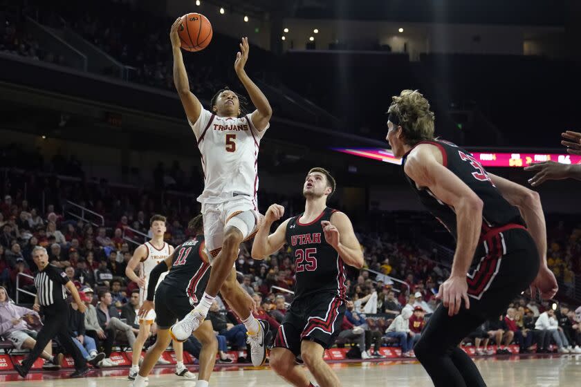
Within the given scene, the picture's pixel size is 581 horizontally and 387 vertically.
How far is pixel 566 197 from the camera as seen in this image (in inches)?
1277

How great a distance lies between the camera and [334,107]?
30.4 meters

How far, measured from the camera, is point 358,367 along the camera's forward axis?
13.4 m

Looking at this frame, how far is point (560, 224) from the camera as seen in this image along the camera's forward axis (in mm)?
30859

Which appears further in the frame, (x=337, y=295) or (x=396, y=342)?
(x=396, y=342)

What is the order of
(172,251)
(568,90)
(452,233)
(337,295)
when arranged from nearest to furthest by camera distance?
(452,233)
(337,295)
(172,251)
(568,90)

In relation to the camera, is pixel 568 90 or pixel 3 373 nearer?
pixel 3 373

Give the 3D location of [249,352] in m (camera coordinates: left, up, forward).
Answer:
(0.77, -2.96, 13.66)

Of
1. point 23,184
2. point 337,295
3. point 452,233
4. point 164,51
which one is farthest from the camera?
point 164,51

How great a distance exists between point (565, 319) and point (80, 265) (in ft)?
46.3

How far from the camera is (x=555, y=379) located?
426 inches

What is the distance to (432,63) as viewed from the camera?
32844 millimetres

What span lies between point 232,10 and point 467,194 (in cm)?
2988

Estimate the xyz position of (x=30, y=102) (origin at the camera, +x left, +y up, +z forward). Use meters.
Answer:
(7.23, 2.53, 20.38)

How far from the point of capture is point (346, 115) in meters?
30.1

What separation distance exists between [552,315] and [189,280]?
1463cm

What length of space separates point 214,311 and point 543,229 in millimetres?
10366

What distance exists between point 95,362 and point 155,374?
150cm

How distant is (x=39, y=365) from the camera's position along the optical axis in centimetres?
1234

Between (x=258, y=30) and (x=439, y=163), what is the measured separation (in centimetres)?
3009

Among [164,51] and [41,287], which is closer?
[41,287]

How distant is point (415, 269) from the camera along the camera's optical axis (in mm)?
25547

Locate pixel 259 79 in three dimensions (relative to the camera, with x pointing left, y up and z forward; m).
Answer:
(1.20, 4.38, 28.06)
